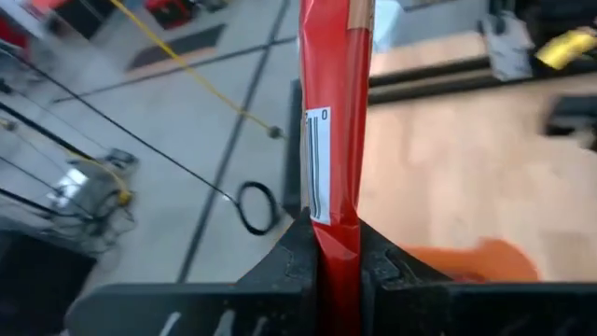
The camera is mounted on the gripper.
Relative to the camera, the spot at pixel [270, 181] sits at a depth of 176 cm.
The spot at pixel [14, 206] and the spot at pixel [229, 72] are 194 cm apart.
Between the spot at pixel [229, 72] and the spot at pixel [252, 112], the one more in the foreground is the spot at pixel [252, 112].
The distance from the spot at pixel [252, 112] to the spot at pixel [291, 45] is 72 cm.
